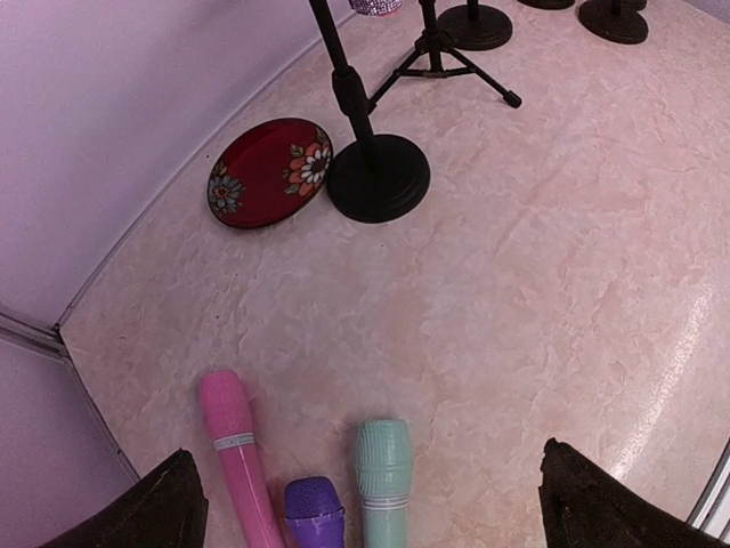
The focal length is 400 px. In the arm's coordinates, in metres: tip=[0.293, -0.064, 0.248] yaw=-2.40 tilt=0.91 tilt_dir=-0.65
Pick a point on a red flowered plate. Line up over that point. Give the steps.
Red flowered plate: at (272, 170)
Spot straight below the gripper: (436, 454)
Error right in the image ≈ -0.162 m
Error up in the image ≈ 0.313 m
Image right, in the arm's axes = (cos(yaw), sin(yaw)) = (cos(-2.40), sin(-2.40)) = (-0.737, -0.675)
Image up, in the arm's axes = (-sin(yaw), cos(yaw)) = (0.675, -0.737)
Move = error right × image right + error up × image up = -0.162 × (-0.737, -0.675) + 0.313 × (0.675, -0.737) = (0.331, -0.121) m
New position = tip + move = (0.293, -0.064) + (0.331, -0.121) = (0.624, -0.185) m
Distance to move = √(0.331² + (-0.121)²) = 0.352 m
Already lined up (within 0.02 m)? 0.352 ≥ 0.02, so no
